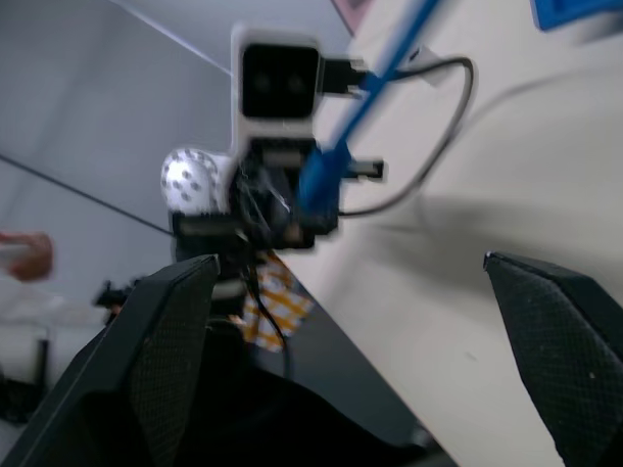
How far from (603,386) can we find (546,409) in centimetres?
1.9

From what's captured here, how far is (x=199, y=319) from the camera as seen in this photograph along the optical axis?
9.0 cm

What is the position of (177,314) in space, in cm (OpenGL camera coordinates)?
(-2.5, -1.5, -7.5)

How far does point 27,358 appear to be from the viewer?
29.1cm

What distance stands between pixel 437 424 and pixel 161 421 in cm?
18.9

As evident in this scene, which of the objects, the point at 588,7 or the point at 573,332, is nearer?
the point at 573,332

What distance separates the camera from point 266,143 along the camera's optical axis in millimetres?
223

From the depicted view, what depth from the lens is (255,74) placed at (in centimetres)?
21.1

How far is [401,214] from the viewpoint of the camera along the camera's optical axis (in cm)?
33.7

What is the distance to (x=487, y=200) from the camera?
26.0 cm

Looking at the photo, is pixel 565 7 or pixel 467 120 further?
pixel 467 120

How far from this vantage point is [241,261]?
0.25m

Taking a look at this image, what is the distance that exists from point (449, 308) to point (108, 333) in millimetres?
219

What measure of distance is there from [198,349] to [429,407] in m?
0.18

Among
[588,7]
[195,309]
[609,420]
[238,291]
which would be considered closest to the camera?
[609,420]

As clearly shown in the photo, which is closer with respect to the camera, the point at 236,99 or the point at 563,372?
the point at 563,372

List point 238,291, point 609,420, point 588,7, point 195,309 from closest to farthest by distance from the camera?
point 609,420
point 195,309
point 588,7
point 238,291

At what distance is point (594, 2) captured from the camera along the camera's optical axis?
209 mm

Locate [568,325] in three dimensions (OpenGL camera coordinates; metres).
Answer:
(0.045, -0.016, -0.070)

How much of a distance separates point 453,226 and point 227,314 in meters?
0.18

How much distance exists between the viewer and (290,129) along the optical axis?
0.23 m

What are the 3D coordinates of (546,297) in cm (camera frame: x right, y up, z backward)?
(4.5, -1.2, -7.6)
